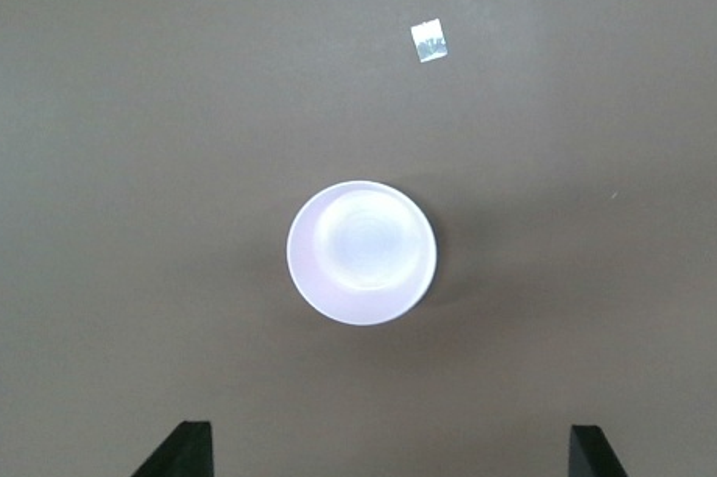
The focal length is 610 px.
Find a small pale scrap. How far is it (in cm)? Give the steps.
Location: (429, 36)
Edges: (424, 22), (434, 58)
Span in the image = √((434 − 424)² + (58 − 22)²) = 37 px
Real span ≈ 3.0 cm
Depth = focal length × real span ÷ span in the image = 610 × 3.0 ÷ 37 = 49.5 cm
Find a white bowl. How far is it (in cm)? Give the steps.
Location: (362, 248)
Edges: (287, 253), (435, 253)
Span in the image = 435 − 287 = 148 px
Real span ≈ 12.3 cm
Depth = focal length × real span ÷ span in the image = 610 × 12.3 ÷ 148 = 50.7 cm
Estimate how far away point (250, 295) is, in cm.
52.6
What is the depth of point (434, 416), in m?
0.546
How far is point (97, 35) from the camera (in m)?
0.487
